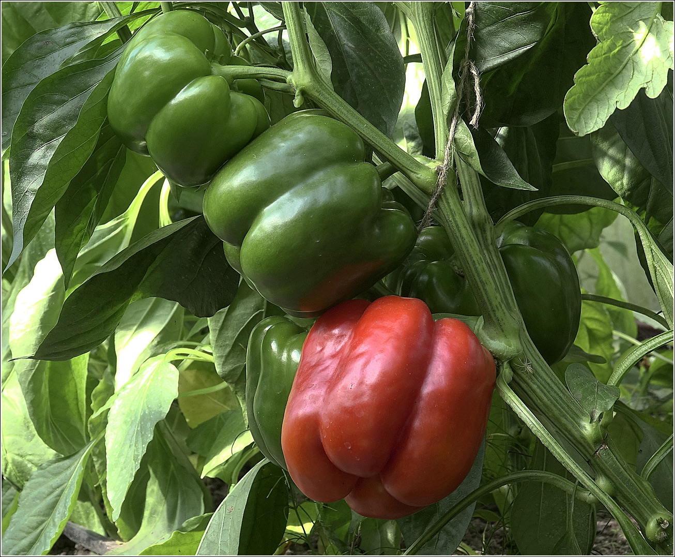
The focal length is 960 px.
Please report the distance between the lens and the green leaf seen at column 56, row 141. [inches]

about 18.3 inches

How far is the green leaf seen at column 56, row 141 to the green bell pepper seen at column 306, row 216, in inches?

about 5.5 inches

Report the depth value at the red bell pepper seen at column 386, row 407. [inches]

about 16.0 inches

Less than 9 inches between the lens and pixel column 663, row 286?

no

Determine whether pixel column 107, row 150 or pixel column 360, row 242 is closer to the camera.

pixel column 360, row 242

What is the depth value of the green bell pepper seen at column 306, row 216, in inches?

about 16.4 inches

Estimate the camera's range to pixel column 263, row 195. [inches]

about 16.7 inches

